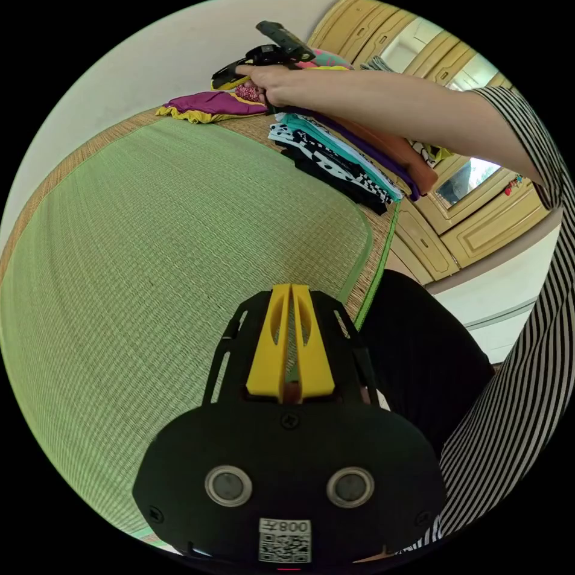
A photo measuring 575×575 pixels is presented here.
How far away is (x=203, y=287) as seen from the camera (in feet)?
0.427

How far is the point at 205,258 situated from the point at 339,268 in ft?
0.441

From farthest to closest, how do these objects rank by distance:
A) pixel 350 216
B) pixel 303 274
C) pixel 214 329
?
1. pixel 350 216
2. pixel 303 274
3. pixel 214 329

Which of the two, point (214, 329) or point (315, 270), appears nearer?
point (214, 329)

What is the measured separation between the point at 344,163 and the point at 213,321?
288mm

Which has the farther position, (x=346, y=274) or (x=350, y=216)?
(x=350, y=216)

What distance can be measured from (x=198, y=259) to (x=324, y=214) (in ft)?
0.518

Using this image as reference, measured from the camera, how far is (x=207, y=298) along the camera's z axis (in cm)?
12.7

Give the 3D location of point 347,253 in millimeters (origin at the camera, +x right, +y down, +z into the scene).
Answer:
(70, -40, 189)

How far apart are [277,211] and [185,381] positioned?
0.188 m

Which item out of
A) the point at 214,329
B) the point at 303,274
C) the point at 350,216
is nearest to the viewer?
the point at 214,329

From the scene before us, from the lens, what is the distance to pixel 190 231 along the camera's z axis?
0.144 metres

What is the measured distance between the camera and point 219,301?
0.131 m

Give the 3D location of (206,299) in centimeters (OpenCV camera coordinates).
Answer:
(-6.5, 0.9, 12.7)

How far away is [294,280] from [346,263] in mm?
67

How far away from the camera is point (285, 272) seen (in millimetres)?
157

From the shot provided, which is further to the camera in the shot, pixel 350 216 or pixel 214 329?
pixel 350 216

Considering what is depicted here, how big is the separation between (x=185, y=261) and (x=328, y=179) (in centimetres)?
23.6

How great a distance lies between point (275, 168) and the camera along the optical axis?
22.5 centimetres

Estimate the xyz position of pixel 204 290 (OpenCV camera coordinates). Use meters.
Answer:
(-0.067, 0.002, 0.129)

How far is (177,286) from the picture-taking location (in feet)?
0.423

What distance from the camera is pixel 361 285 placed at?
0.179 m

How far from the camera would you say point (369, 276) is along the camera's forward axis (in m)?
0.189
